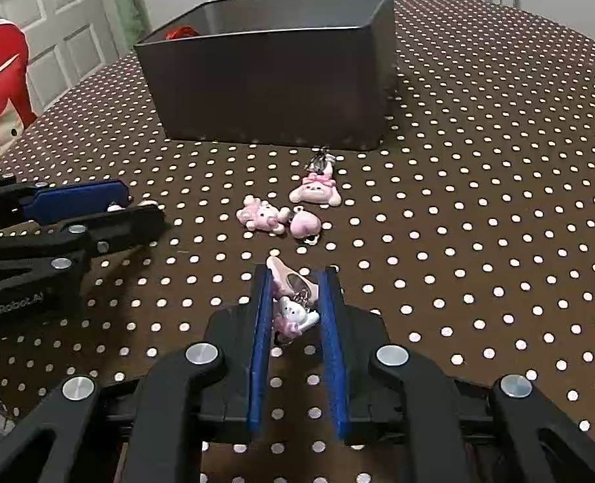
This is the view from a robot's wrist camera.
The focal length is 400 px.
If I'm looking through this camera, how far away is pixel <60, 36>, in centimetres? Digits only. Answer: 159.3
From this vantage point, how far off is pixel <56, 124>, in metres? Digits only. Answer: 0.308
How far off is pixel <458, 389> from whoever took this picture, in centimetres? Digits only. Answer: 7.5
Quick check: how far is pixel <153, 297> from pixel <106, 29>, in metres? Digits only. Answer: 2.369
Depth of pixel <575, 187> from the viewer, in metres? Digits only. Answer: 0.159
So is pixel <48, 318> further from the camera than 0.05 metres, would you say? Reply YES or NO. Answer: YES
